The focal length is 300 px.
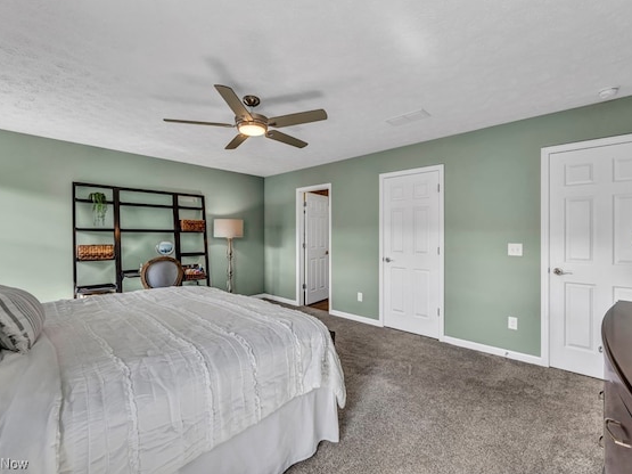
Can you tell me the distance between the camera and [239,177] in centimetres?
547

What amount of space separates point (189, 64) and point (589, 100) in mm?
3261

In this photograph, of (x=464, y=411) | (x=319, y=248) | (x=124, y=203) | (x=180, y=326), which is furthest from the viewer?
(x=319, y=248)

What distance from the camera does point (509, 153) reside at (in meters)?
2.99

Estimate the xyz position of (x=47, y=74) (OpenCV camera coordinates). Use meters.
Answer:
(-1.95, -1.18, 2.25)

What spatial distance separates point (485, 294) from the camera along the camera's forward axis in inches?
125

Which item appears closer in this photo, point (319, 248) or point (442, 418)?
point (442, 418)

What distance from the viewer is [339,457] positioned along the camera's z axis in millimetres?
1712

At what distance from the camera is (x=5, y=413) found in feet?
3.02

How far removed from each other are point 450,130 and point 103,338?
3522 mm

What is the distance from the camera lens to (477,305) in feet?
10.6

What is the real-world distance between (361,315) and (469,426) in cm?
246

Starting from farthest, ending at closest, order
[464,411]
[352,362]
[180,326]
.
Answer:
[352,362] → [464,411] → [180,326]

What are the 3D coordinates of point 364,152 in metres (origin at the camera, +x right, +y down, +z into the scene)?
(0.70, -1.19, 4.14)

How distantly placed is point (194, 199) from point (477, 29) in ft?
14.4

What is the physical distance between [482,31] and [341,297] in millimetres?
3705

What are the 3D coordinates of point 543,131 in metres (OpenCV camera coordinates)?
(2.22, -1.02, 2.78)

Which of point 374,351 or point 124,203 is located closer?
point 374,351

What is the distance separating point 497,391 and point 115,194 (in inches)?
191

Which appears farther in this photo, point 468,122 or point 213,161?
point 213,161

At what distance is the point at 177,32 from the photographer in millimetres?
1742

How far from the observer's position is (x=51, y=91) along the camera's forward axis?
2.52m

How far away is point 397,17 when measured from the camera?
158 cm
